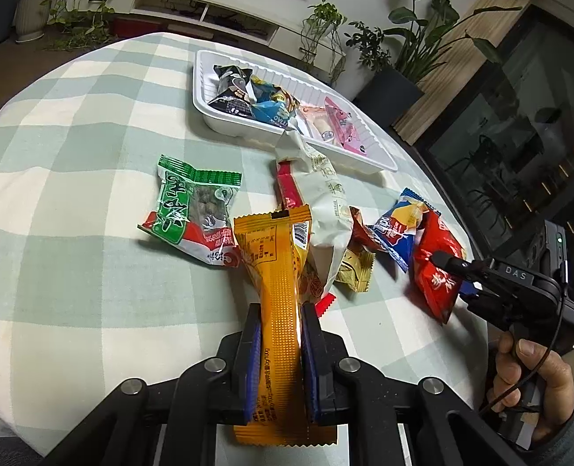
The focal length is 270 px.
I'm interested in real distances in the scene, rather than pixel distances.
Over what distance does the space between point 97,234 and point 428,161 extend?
287.2cm

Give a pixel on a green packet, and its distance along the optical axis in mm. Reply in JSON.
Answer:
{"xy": [192, 211], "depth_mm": 163}

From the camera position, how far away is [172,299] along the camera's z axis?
138mm

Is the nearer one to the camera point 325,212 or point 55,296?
point 55,296

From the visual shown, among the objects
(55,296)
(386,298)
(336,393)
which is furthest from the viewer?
(386,298)

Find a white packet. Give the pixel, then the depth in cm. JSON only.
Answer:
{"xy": [325, 207], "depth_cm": 19.2}

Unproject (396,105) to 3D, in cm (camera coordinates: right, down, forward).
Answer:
(92.1, -107.9, 198.9)

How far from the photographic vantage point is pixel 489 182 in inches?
89.08

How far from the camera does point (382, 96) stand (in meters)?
1.918

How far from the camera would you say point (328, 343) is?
0.292 feet

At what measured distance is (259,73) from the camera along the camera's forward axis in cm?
36.2

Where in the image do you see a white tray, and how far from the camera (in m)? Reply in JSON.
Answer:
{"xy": [205, 110], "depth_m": 0.212}

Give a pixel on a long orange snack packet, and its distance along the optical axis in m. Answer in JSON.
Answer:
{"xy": [276, 296], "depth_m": 0.110}

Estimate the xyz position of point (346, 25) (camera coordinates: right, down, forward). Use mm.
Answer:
(469, -1619, 1644)

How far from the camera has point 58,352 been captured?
88 mm

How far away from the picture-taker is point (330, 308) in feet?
0.626

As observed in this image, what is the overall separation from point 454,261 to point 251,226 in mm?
220

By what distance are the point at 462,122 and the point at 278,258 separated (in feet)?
9.979

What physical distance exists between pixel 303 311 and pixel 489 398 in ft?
0.919

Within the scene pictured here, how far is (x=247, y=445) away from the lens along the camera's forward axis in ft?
0.347

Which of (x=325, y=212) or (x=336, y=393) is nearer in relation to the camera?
(x=336, y=393)

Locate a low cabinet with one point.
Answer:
[201, 3]

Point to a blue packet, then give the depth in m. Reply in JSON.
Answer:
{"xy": [396, 229], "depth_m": 0.263}
